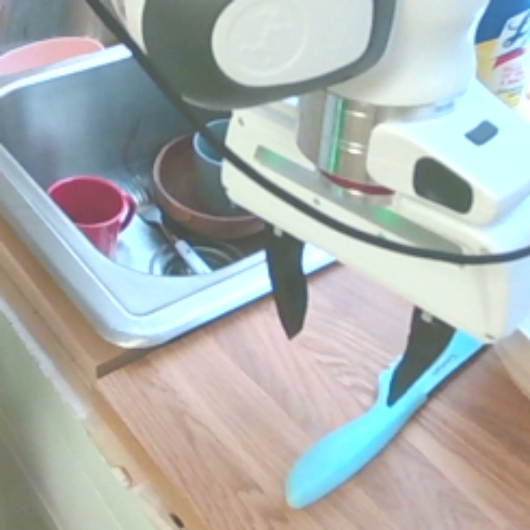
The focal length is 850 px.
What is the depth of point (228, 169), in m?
0.55
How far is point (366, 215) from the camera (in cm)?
46.9
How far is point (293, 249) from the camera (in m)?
0.54
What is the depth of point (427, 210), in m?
0.42
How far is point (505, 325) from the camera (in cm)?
42.5
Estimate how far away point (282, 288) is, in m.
0.56
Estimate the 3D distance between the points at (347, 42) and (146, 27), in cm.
8.4
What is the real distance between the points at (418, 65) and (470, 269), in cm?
10.9
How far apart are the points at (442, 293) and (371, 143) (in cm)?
9.5
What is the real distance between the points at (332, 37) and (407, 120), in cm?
7.6
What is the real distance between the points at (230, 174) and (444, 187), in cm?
16.9
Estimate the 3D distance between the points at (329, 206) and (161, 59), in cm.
17.2
